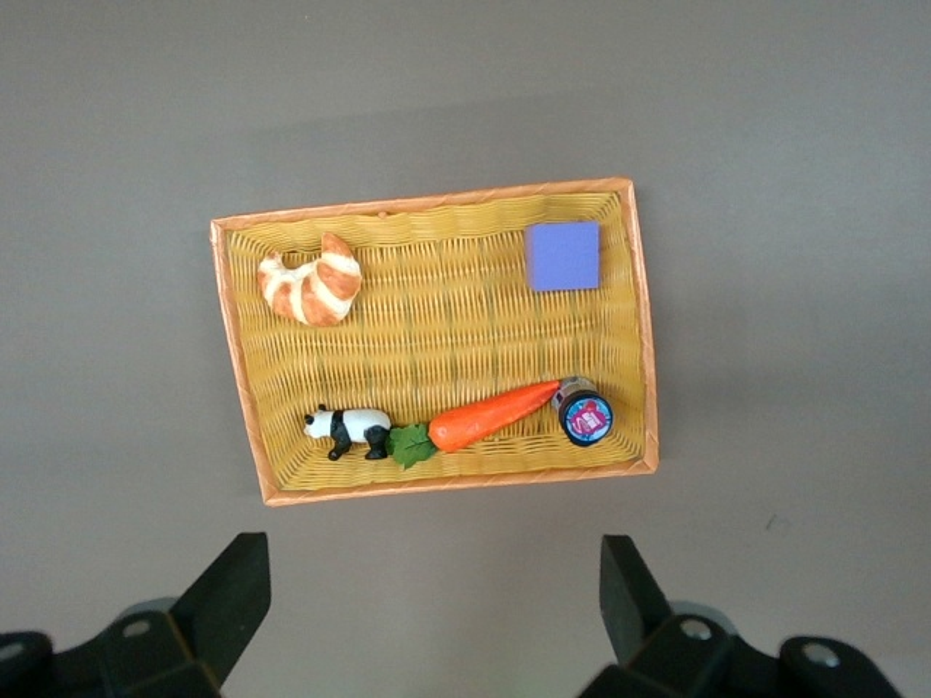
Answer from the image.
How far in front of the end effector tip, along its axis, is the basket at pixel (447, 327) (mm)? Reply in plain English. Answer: Only counting the approach direction, the basket at pixel (447, 327) is forward of the fingertip plane by 432 mm.
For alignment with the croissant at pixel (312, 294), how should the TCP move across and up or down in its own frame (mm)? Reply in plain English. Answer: To center the croissant at pixel (312, 294) on the tool axis, the gripper moves 142 mm to the left and 87 mm up.
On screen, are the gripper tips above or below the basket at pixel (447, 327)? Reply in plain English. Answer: The gripper tips appear below the basket at pixel (447, 327) in the picture.
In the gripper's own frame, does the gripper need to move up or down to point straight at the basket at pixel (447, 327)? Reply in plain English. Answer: For pointing at the basket at pixel (447, 327), the required vertical shift in the end effector's frame is up.
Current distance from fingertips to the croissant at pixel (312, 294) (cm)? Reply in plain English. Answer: The Euclidean distance from the gripper fingertips to the croissant at pixel (312, 294) is 41.9 cm.
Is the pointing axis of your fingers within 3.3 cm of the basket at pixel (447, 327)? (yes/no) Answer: No.
